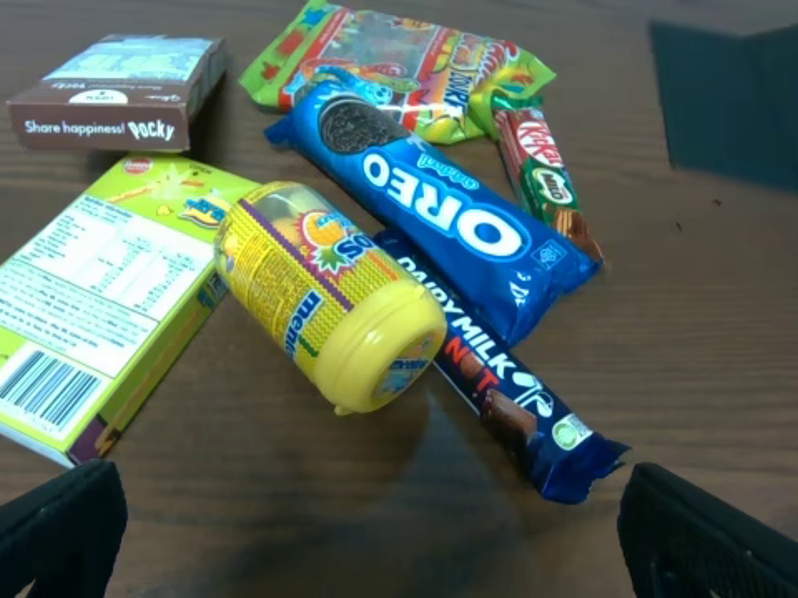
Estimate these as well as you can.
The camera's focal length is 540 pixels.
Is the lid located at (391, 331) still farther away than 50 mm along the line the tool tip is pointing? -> yes
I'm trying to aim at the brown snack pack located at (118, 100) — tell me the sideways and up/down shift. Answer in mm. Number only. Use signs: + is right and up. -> -113, 46
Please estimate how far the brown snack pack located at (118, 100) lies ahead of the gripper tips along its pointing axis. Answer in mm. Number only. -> 188
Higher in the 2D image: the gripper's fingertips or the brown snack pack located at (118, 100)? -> the brown snack pack located at (118, 100)
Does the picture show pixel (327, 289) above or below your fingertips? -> above
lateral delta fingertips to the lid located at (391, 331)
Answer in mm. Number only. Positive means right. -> 9
